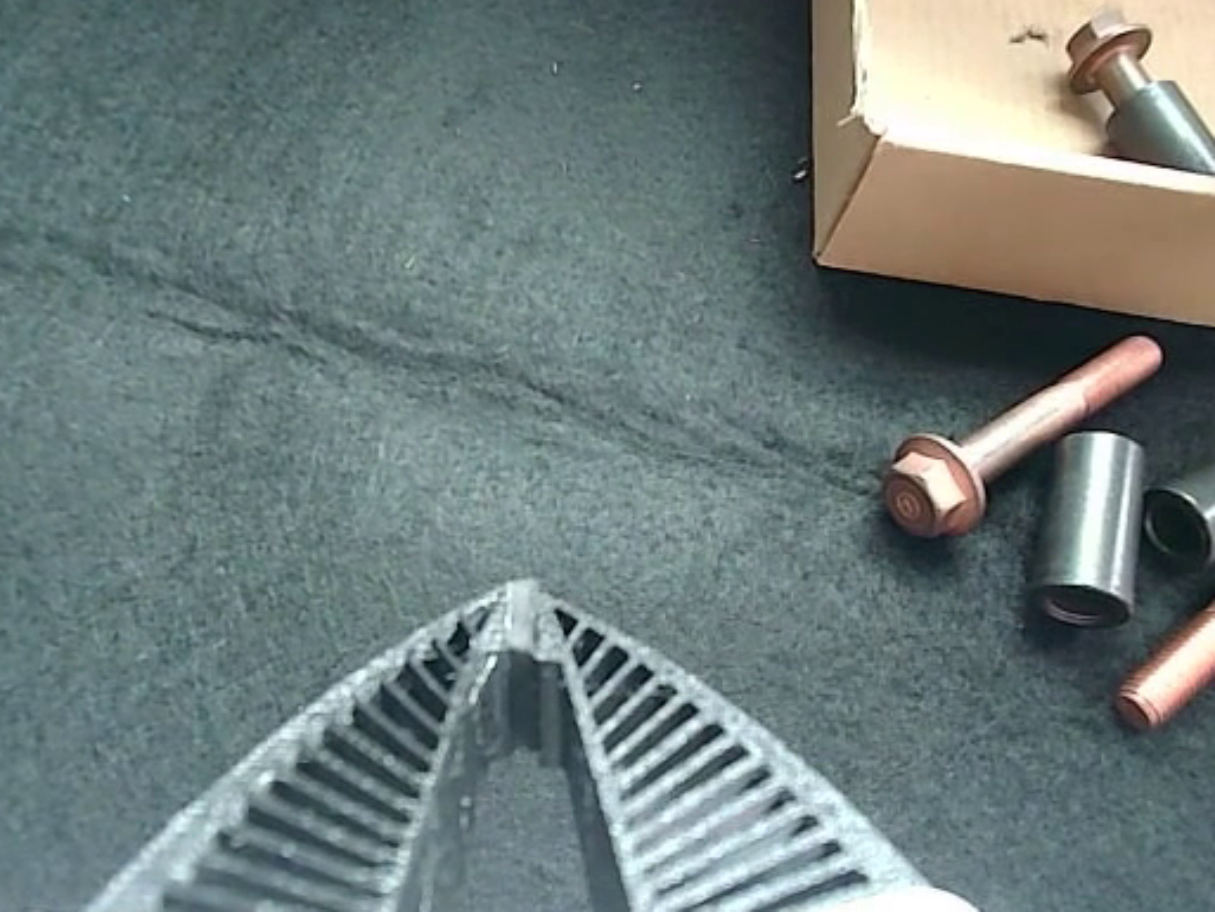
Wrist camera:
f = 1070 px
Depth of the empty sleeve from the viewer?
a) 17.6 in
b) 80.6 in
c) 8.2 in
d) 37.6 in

c

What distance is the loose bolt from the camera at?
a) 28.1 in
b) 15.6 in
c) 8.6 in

c

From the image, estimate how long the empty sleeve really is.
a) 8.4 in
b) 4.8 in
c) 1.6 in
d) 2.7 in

c

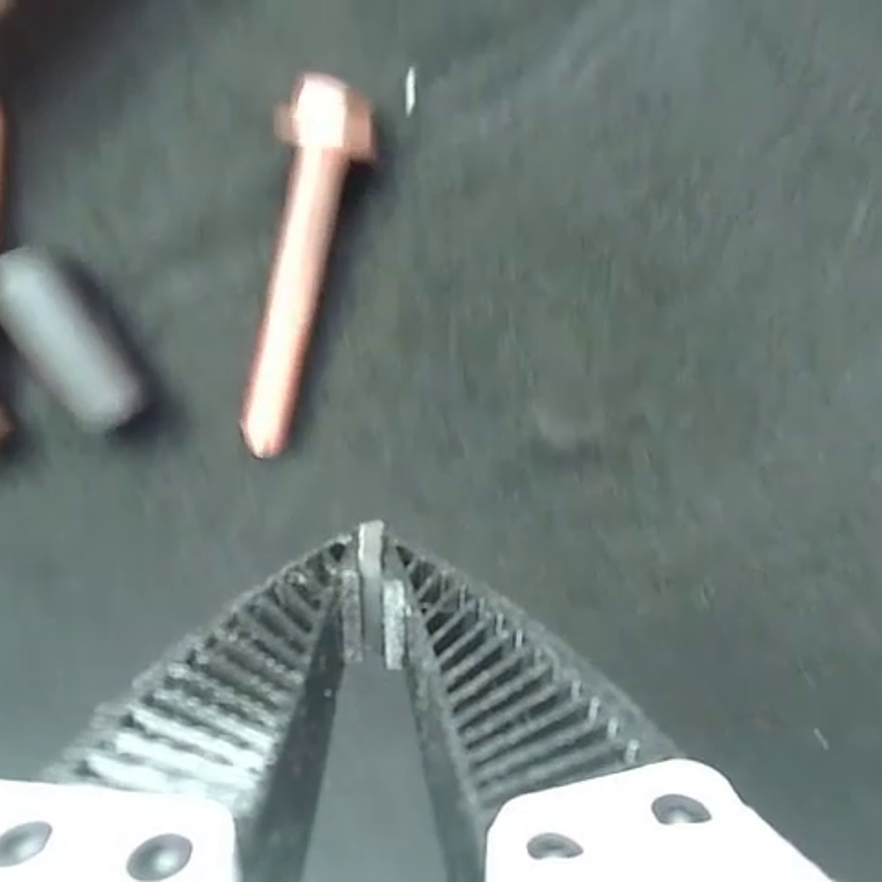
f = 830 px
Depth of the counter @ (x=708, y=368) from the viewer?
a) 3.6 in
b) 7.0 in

b

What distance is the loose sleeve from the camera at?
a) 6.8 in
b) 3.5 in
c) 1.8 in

a

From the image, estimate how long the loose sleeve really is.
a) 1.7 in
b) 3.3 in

a

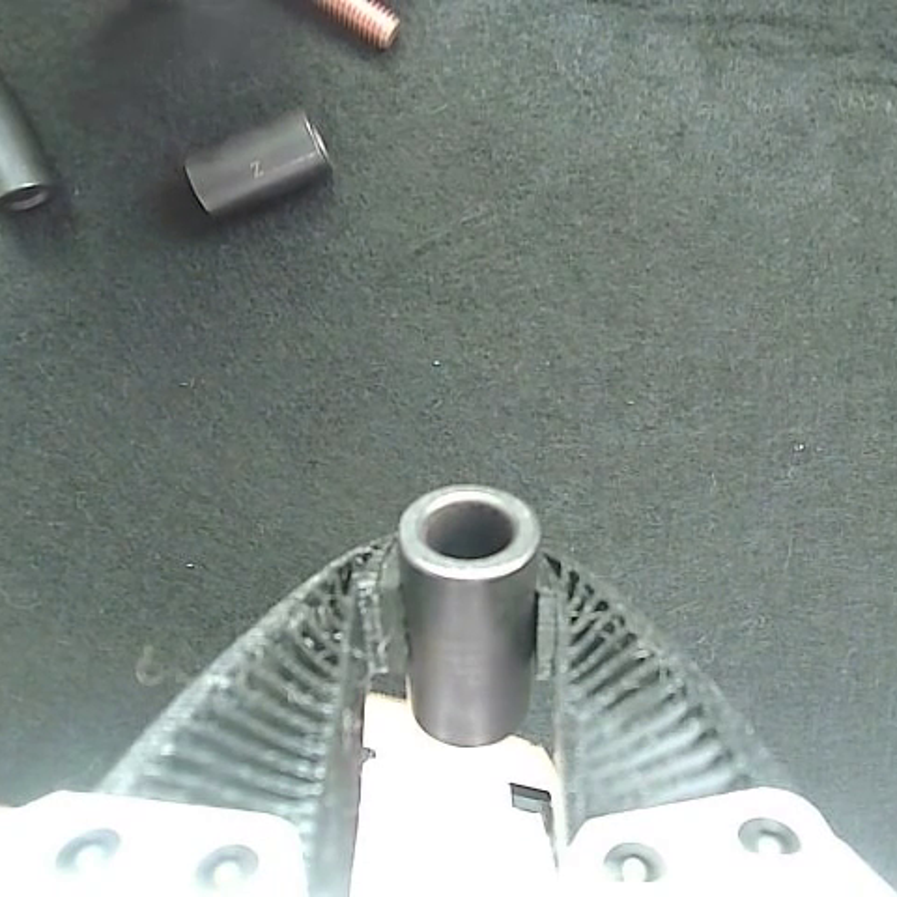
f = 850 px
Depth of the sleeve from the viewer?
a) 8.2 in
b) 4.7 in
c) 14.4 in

b

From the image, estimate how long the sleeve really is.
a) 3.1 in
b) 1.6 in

b

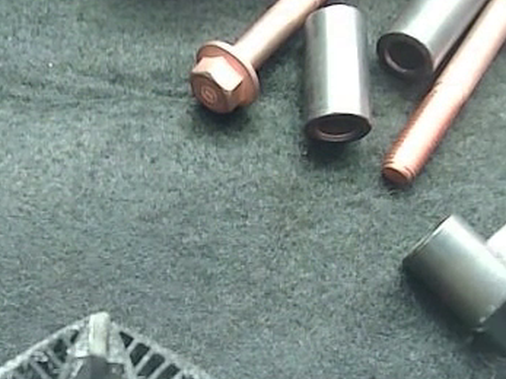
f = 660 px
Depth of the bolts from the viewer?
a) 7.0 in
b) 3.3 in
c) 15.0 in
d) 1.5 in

a

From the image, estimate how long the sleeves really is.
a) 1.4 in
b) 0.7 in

a

